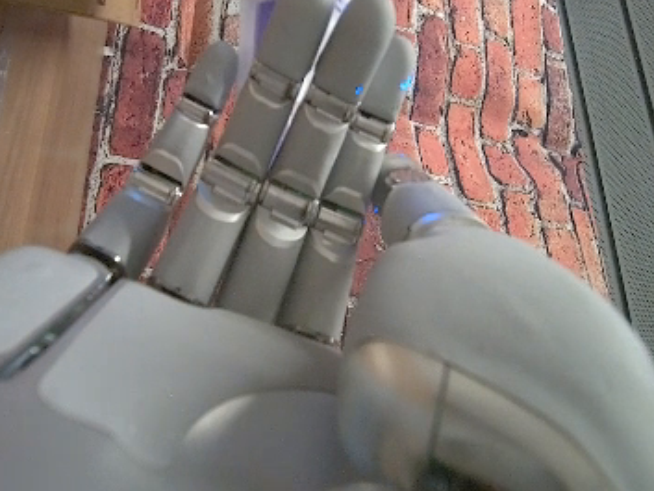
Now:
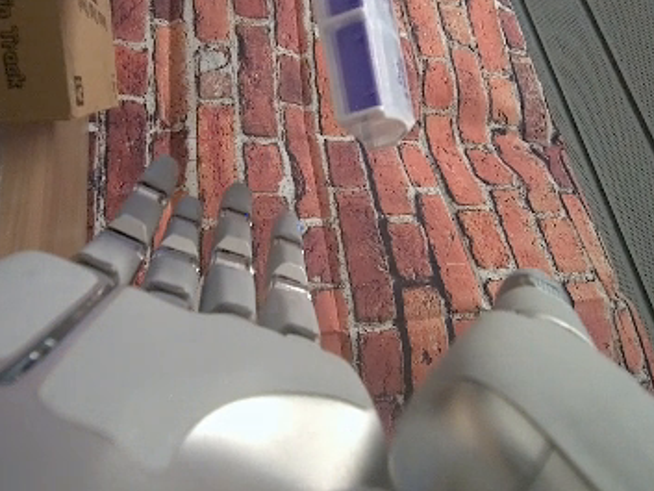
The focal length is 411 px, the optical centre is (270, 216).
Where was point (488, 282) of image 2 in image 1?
hidden
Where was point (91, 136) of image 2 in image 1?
[105, 59]
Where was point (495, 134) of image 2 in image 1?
[516, 135]
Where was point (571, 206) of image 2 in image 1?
[579, 221]
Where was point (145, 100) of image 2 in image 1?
[165, 34]
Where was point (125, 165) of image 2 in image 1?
[136, 97]
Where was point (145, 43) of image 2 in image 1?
out of view
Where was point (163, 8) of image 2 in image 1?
out of view
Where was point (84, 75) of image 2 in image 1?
out of view
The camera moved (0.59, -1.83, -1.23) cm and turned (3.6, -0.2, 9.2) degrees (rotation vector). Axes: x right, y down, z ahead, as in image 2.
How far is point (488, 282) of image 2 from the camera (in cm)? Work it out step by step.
Same point in image 1: hidden, so can't triangulate
Depth by eye ≈ 61.9 cm
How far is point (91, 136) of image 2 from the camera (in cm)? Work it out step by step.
Same point in image 1: (105, 59)
Lens distortion: small, but non-square pixels can throw off triangulation
Depth by eye ≈ 60.0 cm
